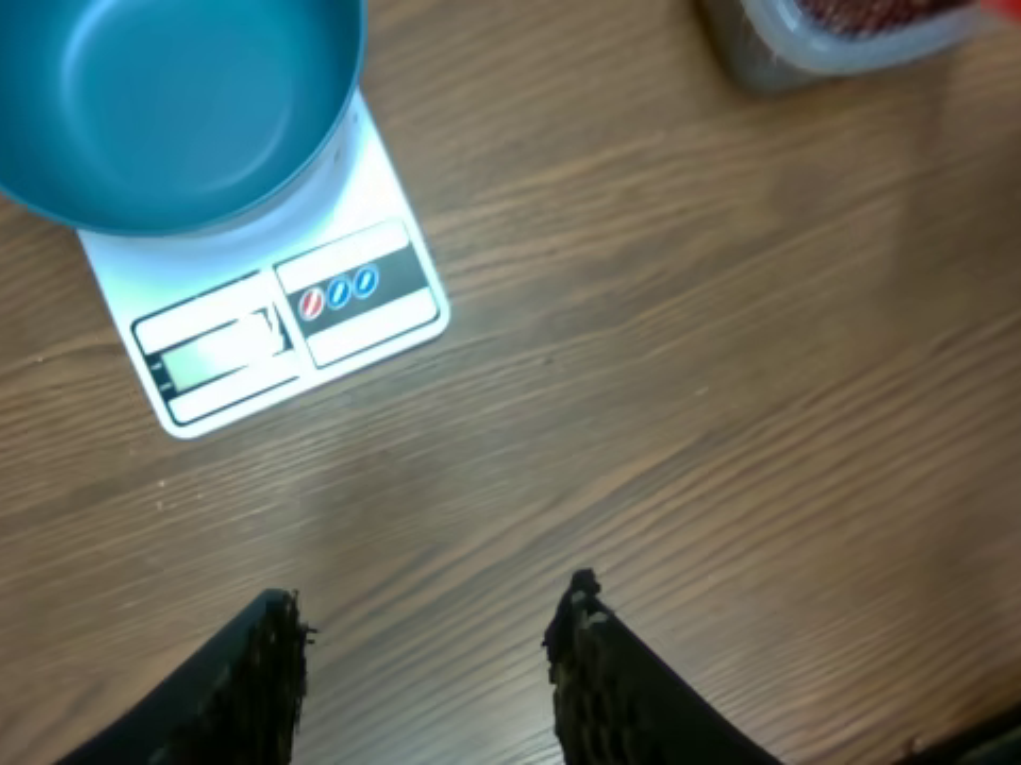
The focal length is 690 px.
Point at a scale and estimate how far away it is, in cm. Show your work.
Position in the image: (262, 304)
Endpoints: (121, 334), (408, 210)
Apparent span = √((408 - 121)² + (334 - 210)²) = 313 px
True span ≈ 15.0 cm
Distance = focal length × true span / apparent span = 690 × 15.0 / 313 = 33.1 cm
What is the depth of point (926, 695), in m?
0.377
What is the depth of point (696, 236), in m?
0.377
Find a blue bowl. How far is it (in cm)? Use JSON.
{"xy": [141, 113], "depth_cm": 31.6}
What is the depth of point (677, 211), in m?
0.377
